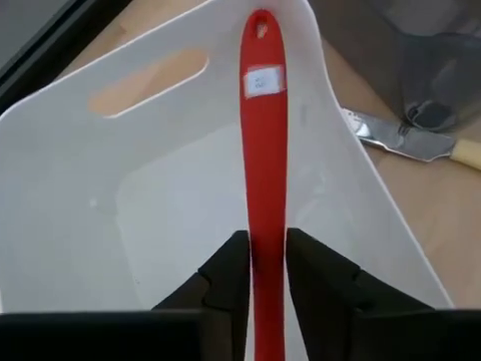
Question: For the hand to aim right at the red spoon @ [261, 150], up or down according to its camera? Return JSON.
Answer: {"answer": "up"}

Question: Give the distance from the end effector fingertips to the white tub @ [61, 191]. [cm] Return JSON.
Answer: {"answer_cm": 12.7}

